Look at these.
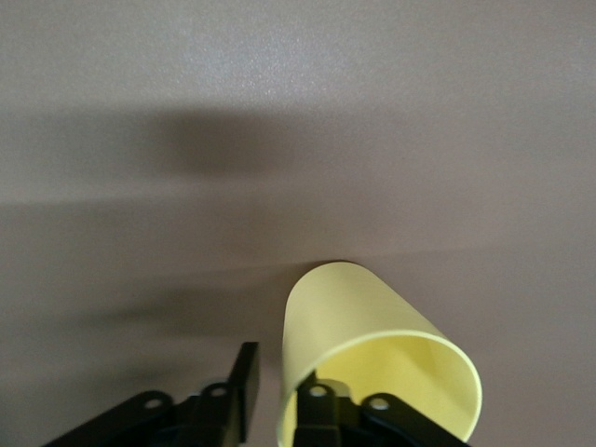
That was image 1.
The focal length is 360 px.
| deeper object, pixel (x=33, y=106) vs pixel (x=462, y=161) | Pixel (x=462, y=161). |
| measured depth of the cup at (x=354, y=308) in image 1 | 5.6 inches. |
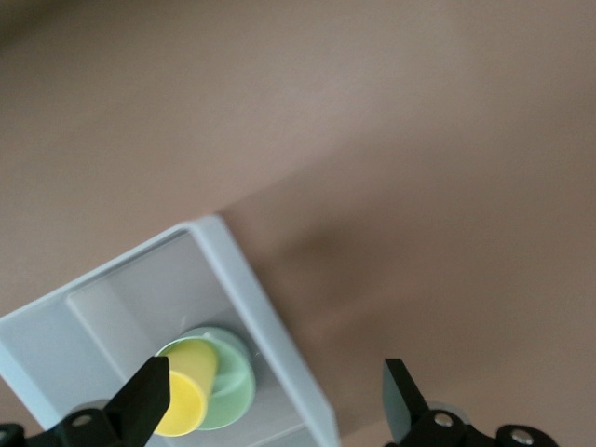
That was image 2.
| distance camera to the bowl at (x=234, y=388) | 15.9 inches. |
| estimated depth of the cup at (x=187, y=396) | 13.2 inches. |
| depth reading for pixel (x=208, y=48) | 14.3 inches. |
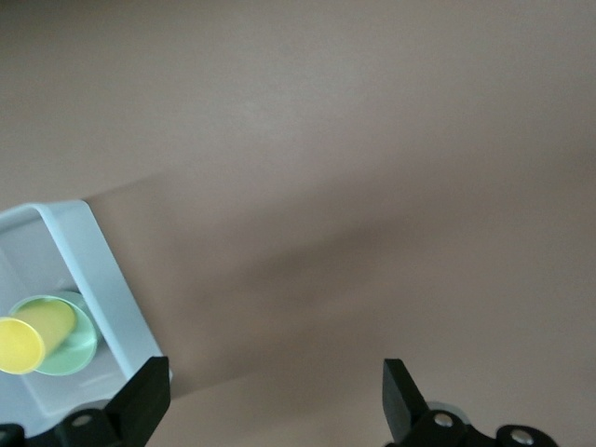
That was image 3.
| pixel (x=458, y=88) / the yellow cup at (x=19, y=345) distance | 25.4 inches. |
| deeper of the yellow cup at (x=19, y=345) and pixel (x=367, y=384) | Pixel (x=367, y=384). |
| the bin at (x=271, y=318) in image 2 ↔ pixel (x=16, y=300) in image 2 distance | 12.6 inches. |
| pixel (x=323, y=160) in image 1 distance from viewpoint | 7.2 inches. |
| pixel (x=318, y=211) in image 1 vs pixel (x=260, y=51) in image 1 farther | Pixel (x=318, y=211) in image 1. |
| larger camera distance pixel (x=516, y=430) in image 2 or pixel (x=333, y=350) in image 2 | Pixel (x=333, y=350) in image 2. |
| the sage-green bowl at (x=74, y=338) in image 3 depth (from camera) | 20.1 inches. |
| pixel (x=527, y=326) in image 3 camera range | 22.4 inches. |
